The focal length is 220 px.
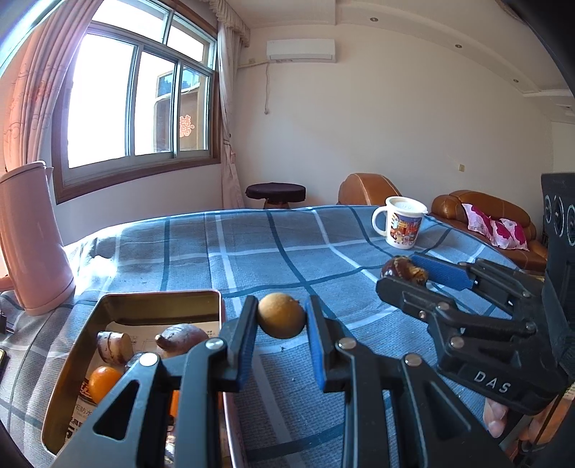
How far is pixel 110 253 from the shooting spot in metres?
0.323

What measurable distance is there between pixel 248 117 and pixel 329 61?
1201mm

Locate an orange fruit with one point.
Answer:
(104, 382)

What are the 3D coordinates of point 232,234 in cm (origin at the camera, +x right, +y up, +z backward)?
(-9.2, 2.3, -41.1)

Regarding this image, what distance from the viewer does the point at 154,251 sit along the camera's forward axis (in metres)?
0.350

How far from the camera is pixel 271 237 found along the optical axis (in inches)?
16.72

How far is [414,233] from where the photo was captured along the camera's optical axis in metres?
0.421

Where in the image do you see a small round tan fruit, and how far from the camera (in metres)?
[281,315], 0.104 metres

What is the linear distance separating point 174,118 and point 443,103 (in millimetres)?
2956

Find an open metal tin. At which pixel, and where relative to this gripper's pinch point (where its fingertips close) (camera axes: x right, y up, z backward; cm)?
(161, 301), offset (-13.0, -2.5, -7.9)

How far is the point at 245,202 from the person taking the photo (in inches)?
101.77

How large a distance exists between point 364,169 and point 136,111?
230.0 cm

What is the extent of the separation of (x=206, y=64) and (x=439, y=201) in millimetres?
3065

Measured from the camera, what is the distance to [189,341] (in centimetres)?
15.5

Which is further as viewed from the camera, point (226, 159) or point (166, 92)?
point (226, 159)

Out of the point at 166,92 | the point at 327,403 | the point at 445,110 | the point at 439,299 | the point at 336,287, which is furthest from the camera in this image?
the point at 445,110

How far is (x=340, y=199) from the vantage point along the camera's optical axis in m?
2.054

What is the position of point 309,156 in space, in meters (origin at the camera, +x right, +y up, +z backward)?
(0.328, 1.021, -2.349)

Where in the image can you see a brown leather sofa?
(495,206)

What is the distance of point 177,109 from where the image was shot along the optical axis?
4.694 feet

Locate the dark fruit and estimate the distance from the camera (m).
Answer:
(404, 271), 0.132 m

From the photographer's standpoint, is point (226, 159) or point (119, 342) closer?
point (119, 342)
